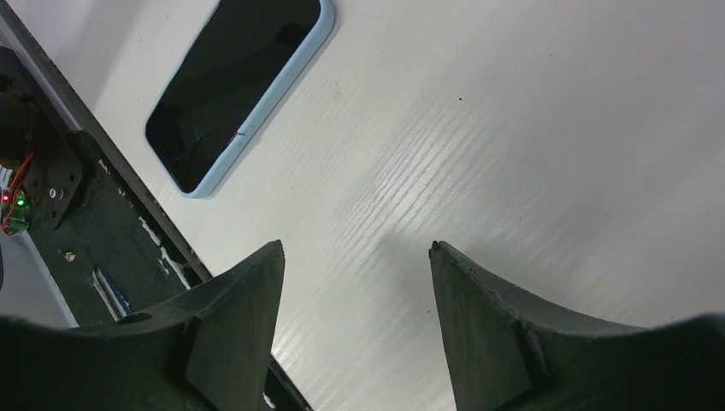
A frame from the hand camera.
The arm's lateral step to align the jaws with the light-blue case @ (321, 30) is 2.0cm left.
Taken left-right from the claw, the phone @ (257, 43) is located 5.8cm left.
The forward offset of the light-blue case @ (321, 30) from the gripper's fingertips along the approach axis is 11.7cm.
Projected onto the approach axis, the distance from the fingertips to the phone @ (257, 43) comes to 12.6cm.
